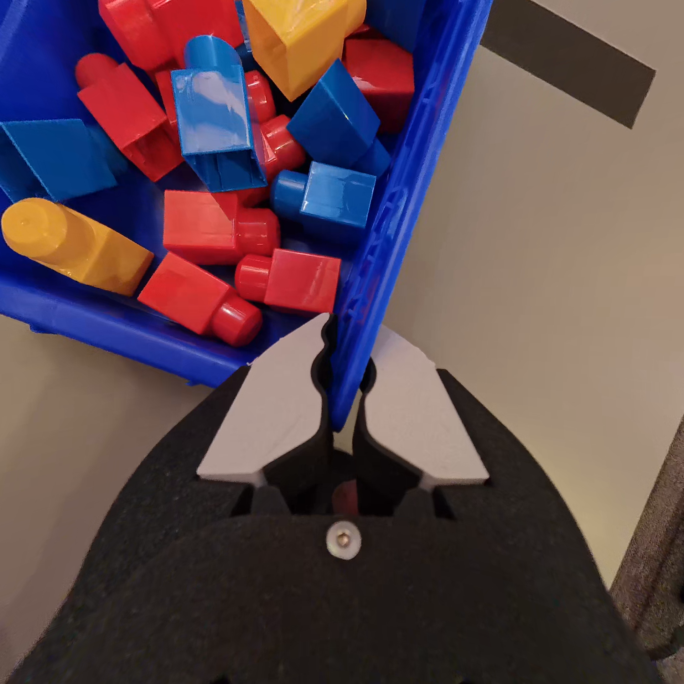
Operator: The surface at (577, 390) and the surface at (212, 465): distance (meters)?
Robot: approx. 0.230 meters
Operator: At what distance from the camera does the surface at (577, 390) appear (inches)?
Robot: approx. 7.7 inches
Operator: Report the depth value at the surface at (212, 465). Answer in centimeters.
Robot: approx. 6.4 centimeters
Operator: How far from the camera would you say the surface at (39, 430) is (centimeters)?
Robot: approx. 17.8 centimeters
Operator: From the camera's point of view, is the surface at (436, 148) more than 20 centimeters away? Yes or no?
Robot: no
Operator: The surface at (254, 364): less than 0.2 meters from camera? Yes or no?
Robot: yes
